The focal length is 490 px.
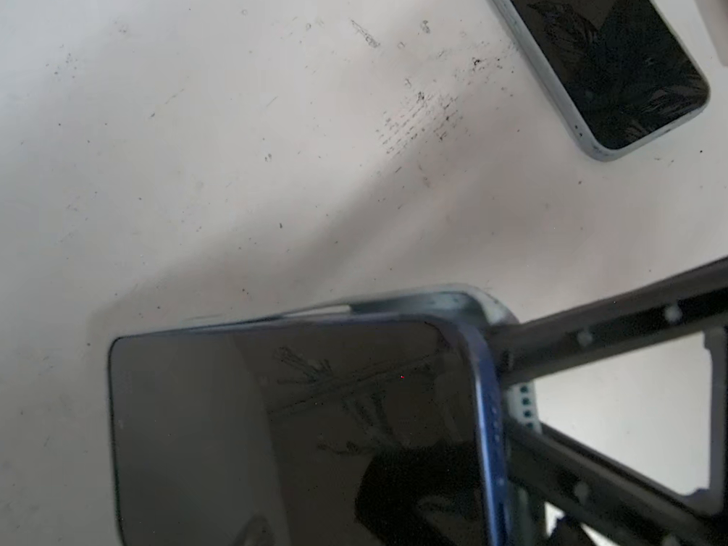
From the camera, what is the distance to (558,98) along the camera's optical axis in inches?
9.79

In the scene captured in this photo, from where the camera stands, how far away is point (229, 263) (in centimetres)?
24.0

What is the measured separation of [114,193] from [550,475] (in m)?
0.237

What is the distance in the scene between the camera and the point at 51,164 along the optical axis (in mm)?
256

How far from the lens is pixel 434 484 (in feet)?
0.301

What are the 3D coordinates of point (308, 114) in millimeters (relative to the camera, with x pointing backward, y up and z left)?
(-257, 78, 27)

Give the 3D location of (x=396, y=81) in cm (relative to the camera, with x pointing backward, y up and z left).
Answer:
(-25.9, 9.6, -1.8)

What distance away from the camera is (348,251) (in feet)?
0.785

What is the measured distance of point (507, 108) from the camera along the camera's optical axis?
253mm

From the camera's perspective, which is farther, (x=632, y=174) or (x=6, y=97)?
(x=6, y=97)

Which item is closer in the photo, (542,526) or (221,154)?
(542,526)

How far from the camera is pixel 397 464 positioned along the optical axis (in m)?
0.098

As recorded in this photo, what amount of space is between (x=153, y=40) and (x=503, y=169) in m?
0.197

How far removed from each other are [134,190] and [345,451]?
0.636ft

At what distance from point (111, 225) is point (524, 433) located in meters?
0.224

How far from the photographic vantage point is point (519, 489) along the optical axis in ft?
0.291

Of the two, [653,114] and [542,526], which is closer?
[542,526]

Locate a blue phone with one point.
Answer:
(302, 477)
